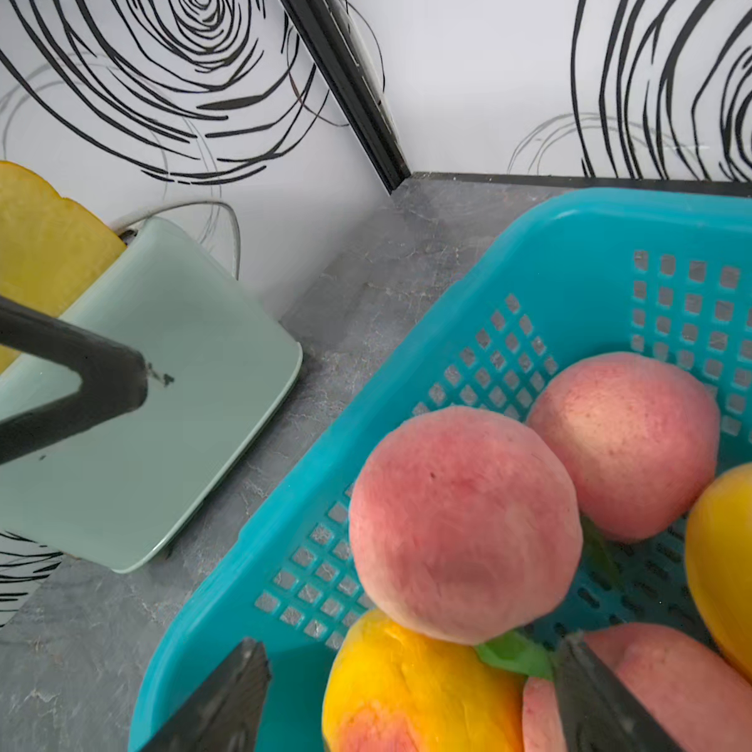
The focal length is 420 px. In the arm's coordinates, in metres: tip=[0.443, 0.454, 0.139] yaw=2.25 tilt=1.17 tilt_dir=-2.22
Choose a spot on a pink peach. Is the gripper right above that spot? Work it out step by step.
Pink peach: at (464, 521)
Where the gripper would land: (480, 638)
Error right in the picture ≈ 0.006 m, ignoring height (the point only appears left of the landing spot because of the viewpoint)
Error up in the picture ≈ 0.025 m
Picture right, in the arm's axes = (cos(yaw), sin(yaw)) = (cos(2.25), sin(2.25)) = (-0.628, 0.778)
Picture up, in the arm's axes = (-sin(yaw), cos(yaw)) = (-0.778, -0.628)
Move = error right * picture right + error up * picture up = 0.006 * (-0.628, 0.778) + 0.025 * (-0.778, -0.628) = (-0.023, -0.011) m
New position = tip + move = (0.443, 0.454) + (-0.023, -0.011) = (0.420, 0.443) m
Distance to move = sqrt((-0.023)^2 + (-0.011)^2) = 0.025 m
Lined up (within 0.02 m)? 0.025 >= 0.02, so no
